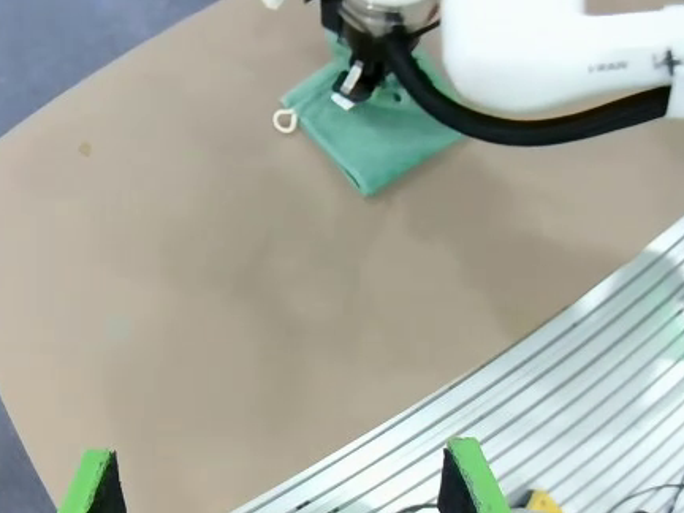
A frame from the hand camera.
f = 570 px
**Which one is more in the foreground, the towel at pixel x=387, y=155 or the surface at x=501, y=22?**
surface at x=501, y=22

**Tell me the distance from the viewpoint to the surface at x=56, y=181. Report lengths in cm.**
69.8

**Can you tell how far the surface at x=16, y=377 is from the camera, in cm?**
63.9

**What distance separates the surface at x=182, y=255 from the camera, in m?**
0.677

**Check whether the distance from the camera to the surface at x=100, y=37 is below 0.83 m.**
No

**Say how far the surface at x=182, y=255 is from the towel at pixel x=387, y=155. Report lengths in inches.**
10.9

